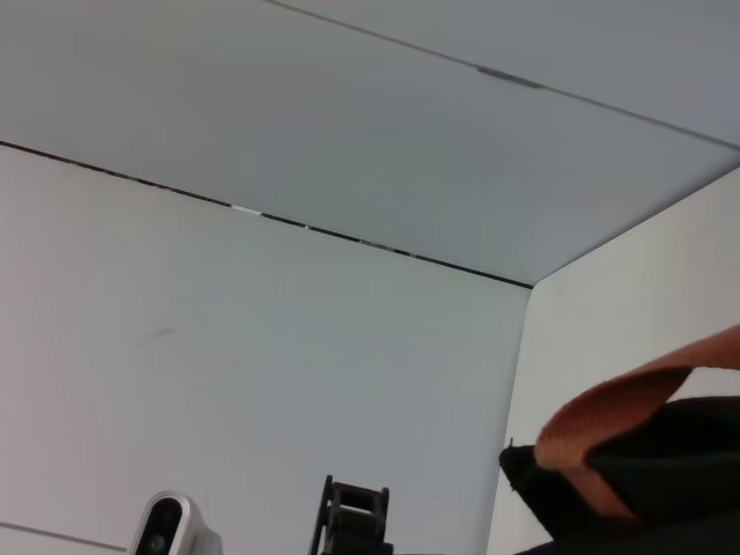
**Of the two, point (567, 341) and point (342, 26), which is closest to the camera?**
point (342, 26)

**Length of the straight line joining point (552, 224) and point (646, 274)? I need it in m. Roughly is fine.**
0.12 m

**Estimate the real-world distance between point (342, 26) and point (627, 322). I need it in m. Roughly is fine.**
0.35 m

**How far does point (646, 274) lie from the point of view of this shot? I need it in m. Roughly is fine.**
0.61 m

